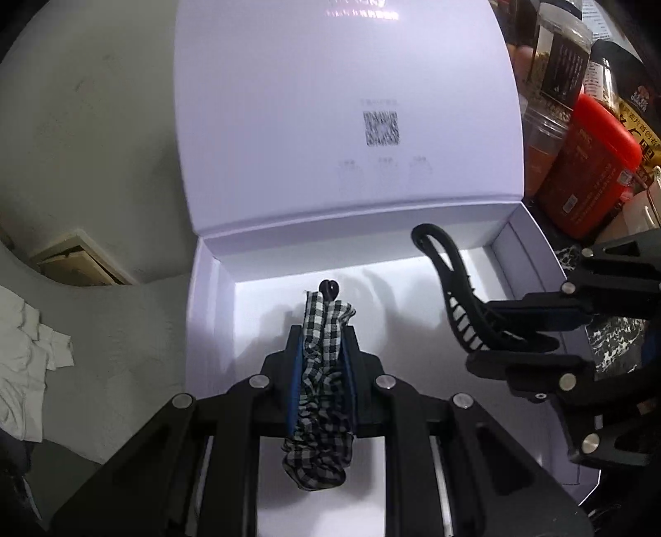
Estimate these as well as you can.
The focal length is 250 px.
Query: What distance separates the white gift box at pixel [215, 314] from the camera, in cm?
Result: The z-distance from the camera to the white gift box at pixel [215, 314] is 13.5 centimetres.
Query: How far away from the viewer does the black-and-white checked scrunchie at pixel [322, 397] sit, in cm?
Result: The black-and-white checked scrunchie at pixel [322, 397] has a depth from the camera of 9.5 centimetres.
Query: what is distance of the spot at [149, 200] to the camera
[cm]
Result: In this image, the depth of the spot at [149, 200] is roughly 37.4 centimetres.
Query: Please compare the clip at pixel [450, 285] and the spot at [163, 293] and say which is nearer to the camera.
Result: Of the clip at pixel [450, 285] and the spot at [163, 293], the shallower in depth is the clip at pixel [450, 285].
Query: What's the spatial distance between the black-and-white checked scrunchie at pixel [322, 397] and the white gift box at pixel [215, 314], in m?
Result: Going straight from the black-and-white checked scrunchie at pixel [322, 397] to the white gift box at pixel [215, 314] covers 0.078 metres.
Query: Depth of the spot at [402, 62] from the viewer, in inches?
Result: From the viewpoint of this photo, the spot at [402, 62] is 4.0 inches away.
